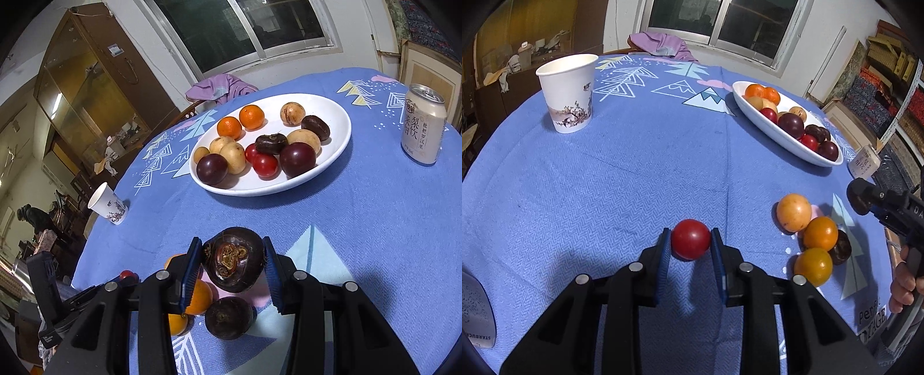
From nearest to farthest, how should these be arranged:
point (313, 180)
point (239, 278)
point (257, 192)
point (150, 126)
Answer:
point (239, 278), point (257, 192), point (313, 180), point (150, 126)

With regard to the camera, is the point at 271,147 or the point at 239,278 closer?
the point at 239,278

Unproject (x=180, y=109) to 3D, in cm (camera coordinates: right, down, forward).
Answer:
(-44.7, -75.9, 136.2)

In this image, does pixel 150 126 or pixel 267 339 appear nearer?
pixel 267 339

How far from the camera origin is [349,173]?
0.582 ft

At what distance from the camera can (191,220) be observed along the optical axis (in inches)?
9.72

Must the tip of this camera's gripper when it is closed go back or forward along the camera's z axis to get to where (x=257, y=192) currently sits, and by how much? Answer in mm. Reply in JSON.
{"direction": "forward", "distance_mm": 47}

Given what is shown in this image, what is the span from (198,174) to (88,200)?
6.770 ft

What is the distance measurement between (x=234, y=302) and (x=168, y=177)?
0.992 feet

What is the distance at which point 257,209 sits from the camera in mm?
208

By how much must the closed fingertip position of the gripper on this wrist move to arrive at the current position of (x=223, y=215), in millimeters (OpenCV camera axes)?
(-12, -12, 96)

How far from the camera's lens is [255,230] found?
0.191 metres

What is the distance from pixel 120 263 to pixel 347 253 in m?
0.341

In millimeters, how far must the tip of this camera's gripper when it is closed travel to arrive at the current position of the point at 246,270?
39

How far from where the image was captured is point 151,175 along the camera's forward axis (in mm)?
420

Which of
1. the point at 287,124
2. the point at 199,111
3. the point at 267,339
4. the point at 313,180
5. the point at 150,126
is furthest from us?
the point at 199,111

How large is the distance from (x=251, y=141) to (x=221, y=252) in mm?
238

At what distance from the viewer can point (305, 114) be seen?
0.273m

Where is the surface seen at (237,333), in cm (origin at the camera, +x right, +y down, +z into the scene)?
(0.4, 11.1, 11.2)

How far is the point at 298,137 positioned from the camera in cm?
19.5

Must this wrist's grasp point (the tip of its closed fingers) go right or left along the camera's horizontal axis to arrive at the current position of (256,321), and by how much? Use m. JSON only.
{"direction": "right", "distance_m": 0.020}

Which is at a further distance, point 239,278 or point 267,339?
point 267,339

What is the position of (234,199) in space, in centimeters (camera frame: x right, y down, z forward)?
(0.2, 0.4, 23.6)

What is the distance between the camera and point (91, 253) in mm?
327

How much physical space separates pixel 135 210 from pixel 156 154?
0.711 feet

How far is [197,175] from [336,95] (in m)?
0.331

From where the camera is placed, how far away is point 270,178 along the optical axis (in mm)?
218
